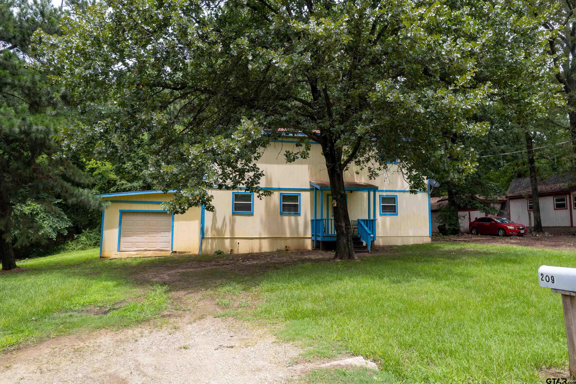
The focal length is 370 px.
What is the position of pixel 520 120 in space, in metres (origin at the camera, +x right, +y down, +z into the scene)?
(7.09, -2.18, 11.34)

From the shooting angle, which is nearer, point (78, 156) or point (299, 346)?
point (299, 346)

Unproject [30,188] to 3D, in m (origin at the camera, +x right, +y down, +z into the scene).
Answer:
(-8.40, -0.10, 12.14)

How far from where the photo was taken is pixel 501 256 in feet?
37.9

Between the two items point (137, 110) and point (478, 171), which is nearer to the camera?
point (137, 110)

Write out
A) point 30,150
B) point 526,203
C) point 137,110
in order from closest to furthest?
point 137,110 → point 30,150 → point 526,203

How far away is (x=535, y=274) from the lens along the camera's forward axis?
26.7 feet

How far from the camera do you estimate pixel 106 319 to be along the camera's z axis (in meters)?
5.85

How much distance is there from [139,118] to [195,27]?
2.59 m

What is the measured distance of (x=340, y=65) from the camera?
8.77 metres

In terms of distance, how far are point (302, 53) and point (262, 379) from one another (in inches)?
282

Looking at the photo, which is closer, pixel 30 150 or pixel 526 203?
pixel 30 150

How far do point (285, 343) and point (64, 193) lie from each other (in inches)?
435

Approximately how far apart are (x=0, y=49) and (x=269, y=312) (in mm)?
11560

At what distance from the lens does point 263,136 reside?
9.51 metres

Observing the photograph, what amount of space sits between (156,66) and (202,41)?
1.32m

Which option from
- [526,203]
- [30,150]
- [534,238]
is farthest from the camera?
[526,203]

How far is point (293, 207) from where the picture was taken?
16500 mm

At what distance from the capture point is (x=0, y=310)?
6.16 metres

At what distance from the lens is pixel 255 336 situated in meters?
4.90

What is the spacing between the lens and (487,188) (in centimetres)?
2338

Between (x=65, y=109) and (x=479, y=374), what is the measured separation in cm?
1285

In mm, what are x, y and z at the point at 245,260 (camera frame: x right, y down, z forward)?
(-1546, 2463, 13422)
